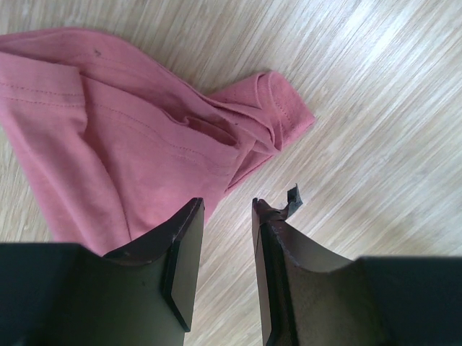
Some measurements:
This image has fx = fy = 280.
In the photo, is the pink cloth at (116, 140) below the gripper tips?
no

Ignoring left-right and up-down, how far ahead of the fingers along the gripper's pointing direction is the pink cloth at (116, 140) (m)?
0.052 meters

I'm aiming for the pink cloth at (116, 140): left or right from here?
left

